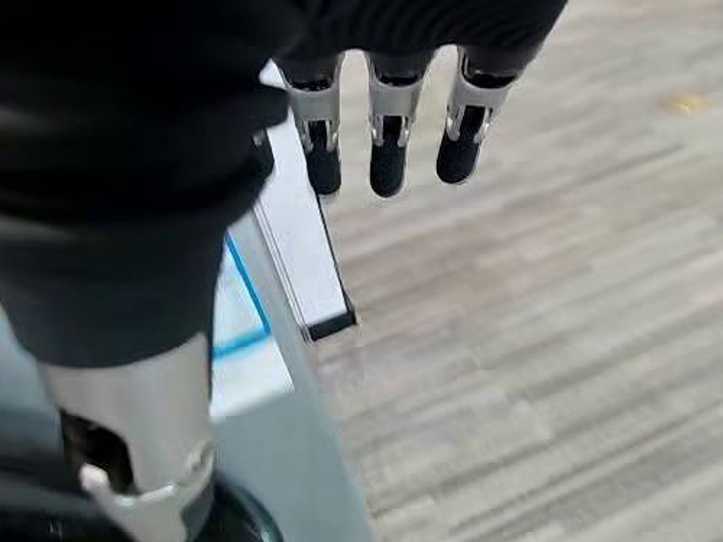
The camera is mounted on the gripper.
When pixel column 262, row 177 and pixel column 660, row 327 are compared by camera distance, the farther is pixel column 660, row 327.
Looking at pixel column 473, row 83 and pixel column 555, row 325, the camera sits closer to pixel column 473, row 83.
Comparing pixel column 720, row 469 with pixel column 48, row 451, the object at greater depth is pixel column 720, row 469.
